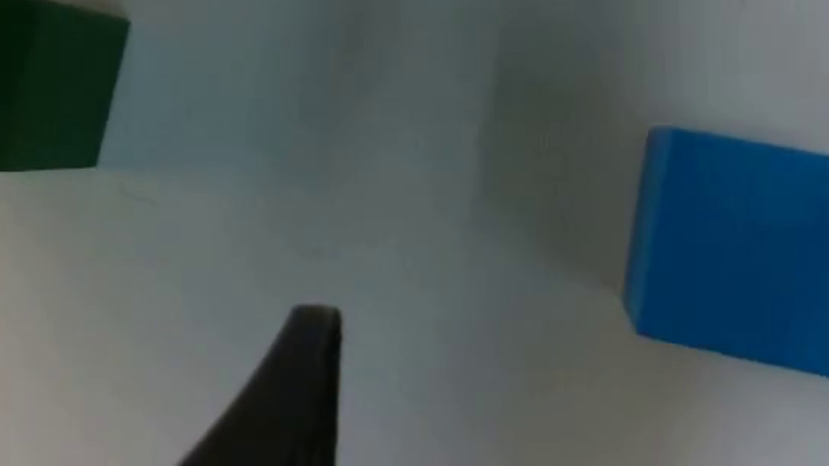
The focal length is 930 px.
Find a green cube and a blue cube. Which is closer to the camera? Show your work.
Green cube: pixel (2, 75), depth ~ 25.7 cm
Blue cube: pixel (748, 267), depth ~ 21.8 cm
Depths: 21.8 < 25.7
Answer: blue cube
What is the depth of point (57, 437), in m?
0.305
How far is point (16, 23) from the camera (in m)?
0.256
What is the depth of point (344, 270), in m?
0.288
